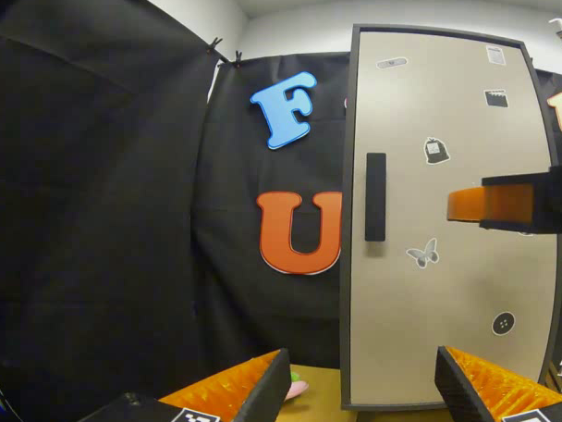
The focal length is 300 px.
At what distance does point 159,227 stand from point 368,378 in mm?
765

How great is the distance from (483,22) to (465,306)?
5.986ft

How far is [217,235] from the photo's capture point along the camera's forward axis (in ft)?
3.251

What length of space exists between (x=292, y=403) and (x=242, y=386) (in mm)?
676

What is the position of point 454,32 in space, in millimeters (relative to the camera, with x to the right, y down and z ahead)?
(317, -435, 433)

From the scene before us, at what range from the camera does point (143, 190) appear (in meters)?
0.860

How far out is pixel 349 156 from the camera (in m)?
0.450

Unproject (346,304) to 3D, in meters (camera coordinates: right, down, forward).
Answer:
(0.093, 0.160, 0.419)

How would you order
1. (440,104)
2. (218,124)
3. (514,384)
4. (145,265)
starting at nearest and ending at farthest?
1. (514,384)
2. (440,104)
3. (145,265)
4. (218,124)

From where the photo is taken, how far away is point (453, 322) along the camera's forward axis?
14.45 inches

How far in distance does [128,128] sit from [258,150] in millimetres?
469

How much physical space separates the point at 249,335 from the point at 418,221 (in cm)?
77.9

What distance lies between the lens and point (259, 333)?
3.013 feet

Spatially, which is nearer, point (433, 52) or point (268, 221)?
point (433, 52)

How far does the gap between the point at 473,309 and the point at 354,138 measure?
14.47 inches

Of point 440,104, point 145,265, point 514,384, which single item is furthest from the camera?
point 145,265

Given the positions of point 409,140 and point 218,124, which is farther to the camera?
point 218,124

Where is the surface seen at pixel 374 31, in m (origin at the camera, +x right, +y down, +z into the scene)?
(0.157, -0.421, 0.484)

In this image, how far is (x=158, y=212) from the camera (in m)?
0.896

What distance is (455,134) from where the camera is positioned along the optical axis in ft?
1.331

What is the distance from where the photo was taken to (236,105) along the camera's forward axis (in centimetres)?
109.2

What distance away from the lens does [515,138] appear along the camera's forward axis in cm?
37.2

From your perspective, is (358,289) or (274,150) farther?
(274,150)
